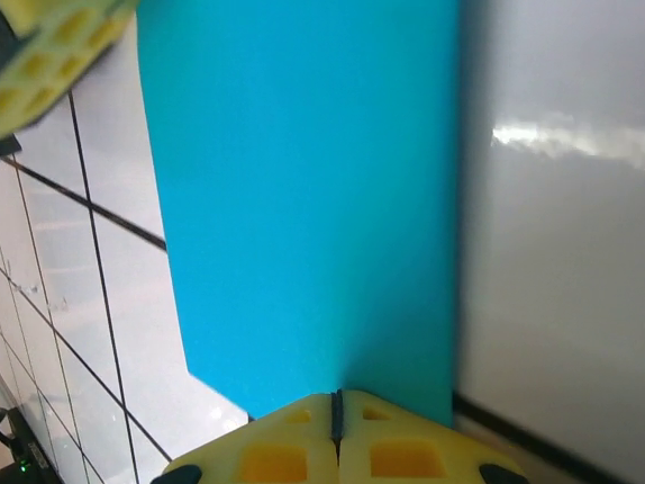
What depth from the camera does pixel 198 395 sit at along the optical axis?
0.146 meters

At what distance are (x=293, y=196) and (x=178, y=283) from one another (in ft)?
0.208

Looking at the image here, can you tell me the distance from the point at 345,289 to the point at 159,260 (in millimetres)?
82

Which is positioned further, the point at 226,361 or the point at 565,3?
the point at 226,361

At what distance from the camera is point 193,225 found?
11.7 cm

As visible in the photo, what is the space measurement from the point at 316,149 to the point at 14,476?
0.524 m

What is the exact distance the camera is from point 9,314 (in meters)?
0.375

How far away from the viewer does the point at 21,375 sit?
417 mm

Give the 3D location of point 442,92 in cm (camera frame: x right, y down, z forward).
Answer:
(1.6, -2.0, 6.1)

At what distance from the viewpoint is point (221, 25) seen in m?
0.089

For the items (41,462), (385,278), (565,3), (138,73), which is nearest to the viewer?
(565,3)

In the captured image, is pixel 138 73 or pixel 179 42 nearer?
pixel 179 42

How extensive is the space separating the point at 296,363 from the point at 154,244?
0.068 m

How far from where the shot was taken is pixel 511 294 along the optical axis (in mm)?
63

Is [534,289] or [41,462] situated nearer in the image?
[534,289]

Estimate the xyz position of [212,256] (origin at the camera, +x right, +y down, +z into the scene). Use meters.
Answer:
(-0.028, 0.004, 0.113)

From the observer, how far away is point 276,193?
9.0 cm

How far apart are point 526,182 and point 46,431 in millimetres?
476

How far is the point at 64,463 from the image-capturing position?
375mm

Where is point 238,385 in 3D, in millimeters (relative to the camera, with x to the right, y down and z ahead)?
(-23, 40, 122)

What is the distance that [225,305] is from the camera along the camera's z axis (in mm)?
115

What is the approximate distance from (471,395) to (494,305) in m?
0.017

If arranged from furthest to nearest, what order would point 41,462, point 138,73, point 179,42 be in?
point 41,462
point 138,73
point 179,42
